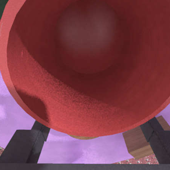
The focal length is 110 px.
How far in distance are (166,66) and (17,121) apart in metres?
0.198

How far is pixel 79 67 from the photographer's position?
0.123 meters

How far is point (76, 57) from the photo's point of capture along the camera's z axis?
0.383 ft

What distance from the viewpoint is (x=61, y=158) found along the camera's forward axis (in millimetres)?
236

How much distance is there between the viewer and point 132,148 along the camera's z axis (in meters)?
0.166

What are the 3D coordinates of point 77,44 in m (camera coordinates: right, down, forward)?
(-0.007, -0.039, 0.110)

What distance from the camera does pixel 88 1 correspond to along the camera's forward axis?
0.304ft

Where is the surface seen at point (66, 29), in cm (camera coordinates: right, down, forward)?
(-1.7, -5.0, 10.3)

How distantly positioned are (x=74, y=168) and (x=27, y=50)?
2.57 inches

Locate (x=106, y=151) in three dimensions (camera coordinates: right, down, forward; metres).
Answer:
(0.043, 0.134, 0.224)

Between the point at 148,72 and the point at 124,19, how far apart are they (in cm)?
5.1

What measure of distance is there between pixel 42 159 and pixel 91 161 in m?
0.107

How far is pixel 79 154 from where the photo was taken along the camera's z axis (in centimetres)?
22.9

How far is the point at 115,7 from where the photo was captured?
0.086 meters

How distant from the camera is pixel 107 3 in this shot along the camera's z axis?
0.093 meters

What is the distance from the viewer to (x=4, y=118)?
0.170 metres
